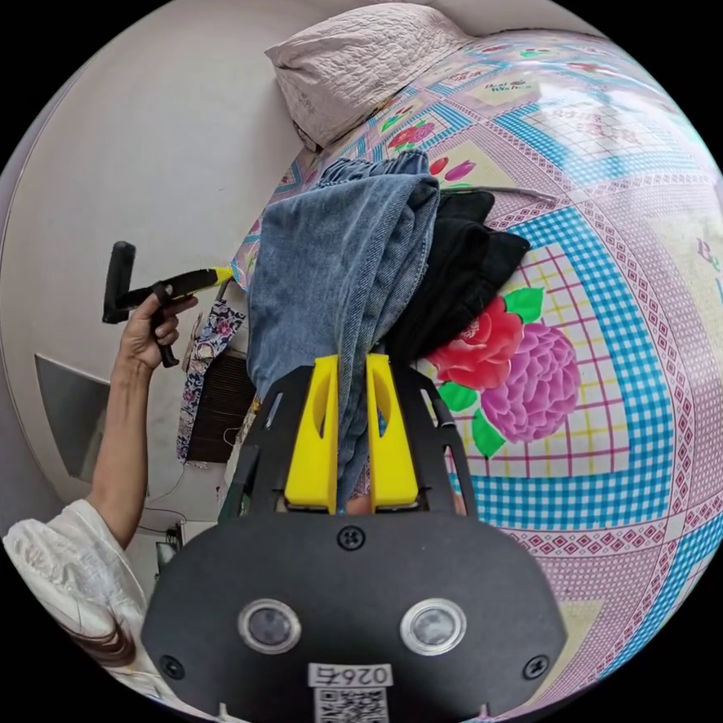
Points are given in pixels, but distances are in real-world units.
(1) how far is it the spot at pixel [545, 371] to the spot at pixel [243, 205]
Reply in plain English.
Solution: The distance separating the spot at pixel [545, 371] and the spot at pixel [243, 205] is roughly 149.6 centimeters.
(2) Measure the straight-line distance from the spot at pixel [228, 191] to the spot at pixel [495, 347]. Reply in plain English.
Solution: In the real scene, the spot at pixel [228, 191] and the spot at pixel [495, 347] are separated by 148.2 centimeters, point to point.
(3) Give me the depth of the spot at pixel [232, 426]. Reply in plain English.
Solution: Seen from the camera, the spot at pixel [232, 426] lies at a depth of 152.2 centimeters.
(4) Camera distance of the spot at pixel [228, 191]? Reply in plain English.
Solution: The range from the camera to the spot at pixel [228, 191] is 94.4 centimeters.
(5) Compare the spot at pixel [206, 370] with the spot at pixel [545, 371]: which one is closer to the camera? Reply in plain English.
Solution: Checking the spot at pixel [206, 370] against the spot at pixel [545, 371], the one with less depth is the spot at pixel [545, 371].
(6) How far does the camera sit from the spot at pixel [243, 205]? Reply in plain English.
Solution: The distance from the camera to the spot at pixel [243, 205] is 103.1 centimeters.
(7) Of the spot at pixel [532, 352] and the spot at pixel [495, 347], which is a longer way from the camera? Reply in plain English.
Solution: Between the spot at pixel [532, 352] and the spot at pixel [495, 347], the greater distance from the camera belongs to the spot at pixel [495, 347].
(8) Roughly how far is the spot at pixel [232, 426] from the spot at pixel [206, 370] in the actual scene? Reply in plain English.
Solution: Straight-line distance, the spot at pixel [232, 426] to the spot at pixel [206, 370]: 54.6 centimeters.
